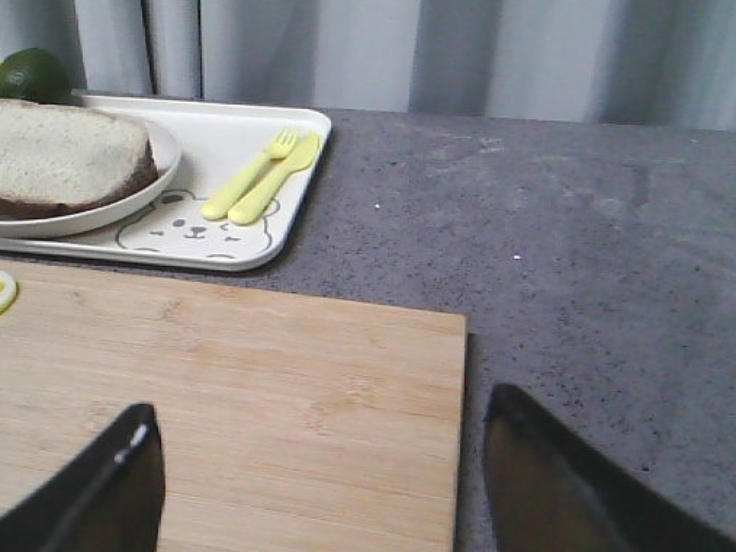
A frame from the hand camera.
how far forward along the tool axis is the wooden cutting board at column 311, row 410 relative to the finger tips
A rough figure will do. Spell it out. two hundred eight millimetres
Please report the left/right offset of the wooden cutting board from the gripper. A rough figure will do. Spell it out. six millimetres left
